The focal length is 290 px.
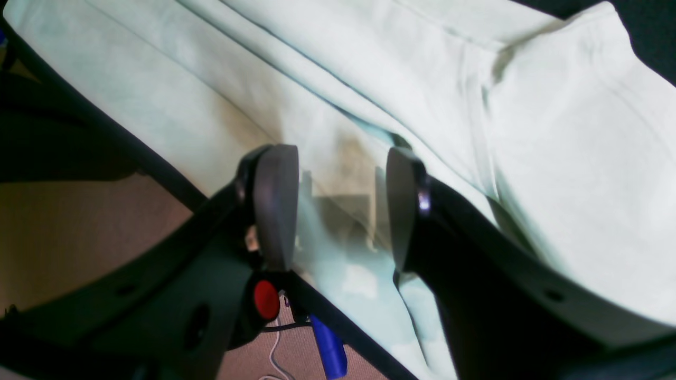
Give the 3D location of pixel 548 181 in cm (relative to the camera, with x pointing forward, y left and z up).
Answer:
(14.3, -10.5, 0.4)

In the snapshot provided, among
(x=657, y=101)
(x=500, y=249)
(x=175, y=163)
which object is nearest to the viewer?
(x=500, y=249)

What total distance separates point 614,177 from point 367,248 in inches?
4.95

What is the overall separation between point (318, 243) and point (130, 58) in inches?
7.16

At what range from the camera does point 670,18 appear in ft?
0.405

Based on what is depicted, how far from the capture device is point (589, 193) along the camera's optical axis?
139 mm

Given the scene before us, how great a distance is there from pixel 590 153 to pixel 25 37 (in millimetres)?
391

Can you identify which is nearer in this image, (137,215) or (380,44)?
(380,44)

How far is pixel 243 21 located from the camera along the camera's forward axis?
0.570ft

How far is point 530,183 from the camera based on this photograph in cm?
14.5

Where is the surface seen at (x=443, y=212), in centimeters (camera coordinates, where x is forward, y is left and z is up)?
(7.9, -2.9, -0.6)

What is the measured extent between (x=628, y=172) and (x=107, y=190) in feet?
5.358

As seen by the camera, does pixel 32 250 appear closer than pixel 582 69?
No

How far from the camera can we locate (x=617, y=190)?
0.448ft

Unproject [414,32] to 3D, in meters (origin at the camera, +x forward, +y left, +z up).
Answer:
(0.152, -0.040, 0.083)

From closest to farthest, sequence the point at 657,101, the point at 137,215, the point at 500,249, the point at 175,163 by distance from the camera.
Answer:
the point at 500,249 < the point at 657,101 < the point at 175,163 < the point at 137,215

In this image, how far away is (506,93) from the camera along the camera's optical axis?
0.474ft

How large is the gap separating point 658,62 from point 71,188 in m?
1.844

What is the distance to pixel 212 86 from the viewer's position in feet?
0.602

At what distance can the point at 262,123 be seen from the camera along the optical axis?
6.97 inches

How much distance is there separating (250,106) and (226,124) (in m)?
0.020

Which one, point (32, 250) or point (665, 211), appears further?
point (32, 250)

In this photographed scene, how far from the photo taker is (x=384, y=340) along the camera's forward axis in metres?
0.166
